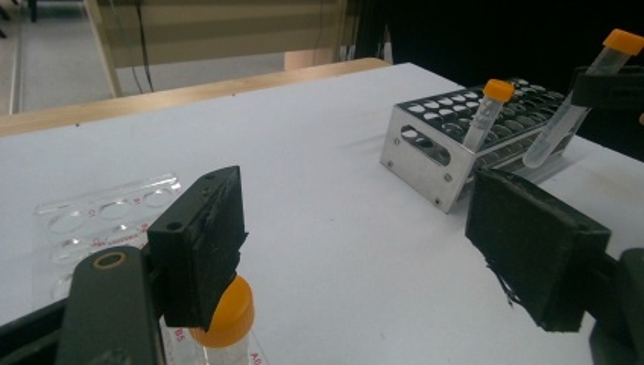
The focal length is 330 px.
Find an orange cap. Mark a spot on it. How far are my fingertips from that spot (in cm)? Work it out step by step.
Where the fingertips would meet: at (350, 188), depth ≈ 11.2 cm
Orange cap: at (233, 315), depth ≈ 9.9 cm
Forward = object depth - fingertip depth = 9.9 - 11.2 = -1.3 cm
Right of the fingertips ≈ -3.6 cm
Down from the fingertips ≈ 3.8 cm
Total distance = sqrt(forward^2 + right^2 + down^2) = sqrt((-1.3)^2 + (-3.6)^2 + 3.8^2) = 5.4 cm
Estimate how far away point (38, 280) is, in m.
0.158
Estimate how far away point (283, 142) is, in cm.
40.2
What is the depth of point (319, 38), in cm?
176.2
